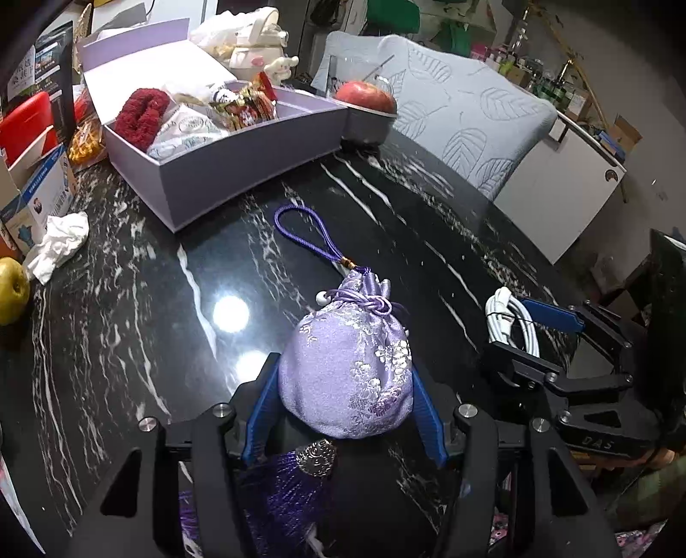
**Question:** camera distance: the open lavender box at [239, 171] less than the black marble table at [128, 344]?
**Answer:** no

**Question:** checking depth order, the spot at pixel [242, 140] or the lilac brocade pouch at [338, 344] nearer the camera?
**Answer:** lilac brocade pouch at [338, 344]

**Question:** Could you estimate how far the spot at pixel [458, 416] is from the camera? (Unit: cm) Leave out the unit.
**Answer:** 7.2

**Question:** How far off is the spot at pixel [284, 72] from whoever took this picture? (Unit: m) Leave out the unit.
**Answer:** 0.328

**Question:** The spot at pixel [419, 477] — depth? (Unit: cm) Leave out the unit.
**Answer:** 10.7

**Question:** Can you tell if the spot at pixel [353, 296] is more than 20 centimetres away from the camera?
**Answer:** no

